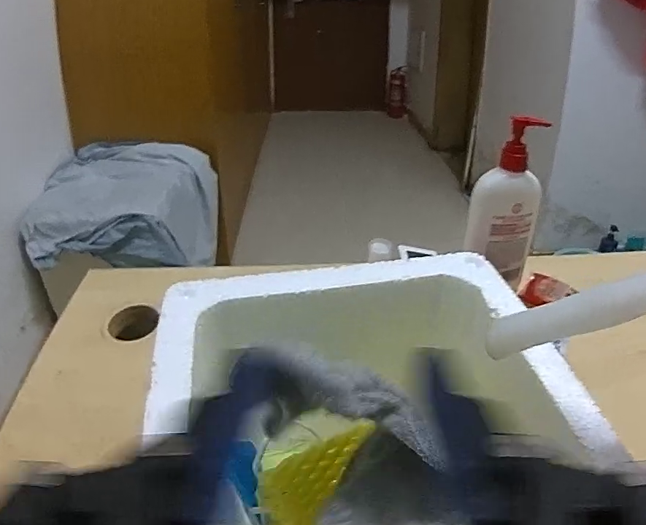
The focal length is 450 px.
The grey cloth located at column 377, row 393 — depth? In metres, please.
0.10 m
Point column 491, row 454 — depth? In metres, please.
0.08 m
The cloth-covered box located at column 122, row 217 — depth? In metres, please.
1.18 m
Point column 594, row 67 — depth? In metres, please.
1.31 m
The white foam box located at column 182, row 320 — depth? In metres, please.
0.20 m
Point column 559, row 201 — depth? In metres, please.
1.62 m
